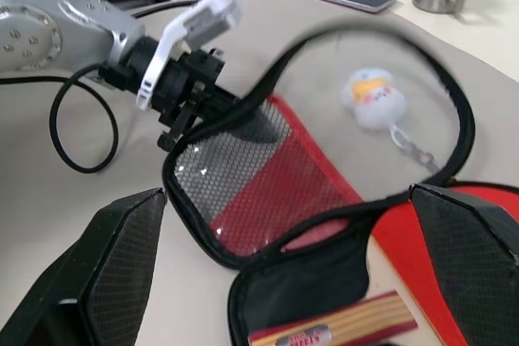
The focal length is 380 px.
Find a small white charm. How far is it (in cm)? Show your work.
Location: (374, 98)
Edges: (357, 71), (391, 126)
Apparent span = sqrt((391 - 357)**2 + (126 - 71)**2) = 65 px
Real span ~ 6.3 cm
Distance from the camera = focal length * real span / apparent span = 380 * 6.3 / 65 = 36.8 cm
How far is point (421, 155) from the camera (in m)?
0.350
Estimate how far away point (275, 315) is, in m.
0.236
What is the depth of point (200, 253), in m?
0.287
